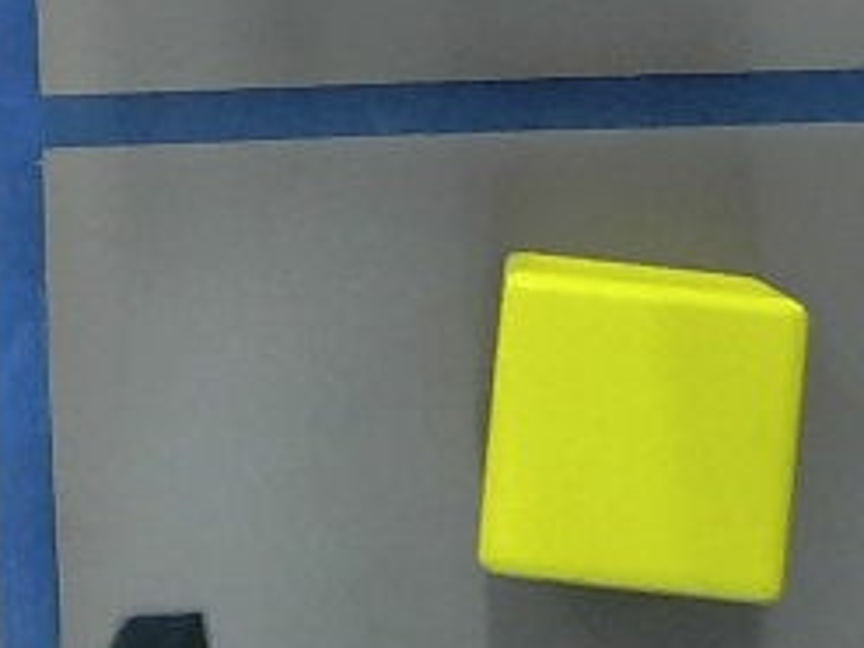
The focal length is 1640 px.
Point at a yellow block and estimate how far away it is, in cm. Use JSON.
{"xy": [648, 383], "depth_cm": 27.6}
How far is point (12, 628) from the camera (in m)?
0.326
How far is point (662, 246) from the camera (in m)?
0.326
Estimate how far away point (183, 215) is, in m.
0.325
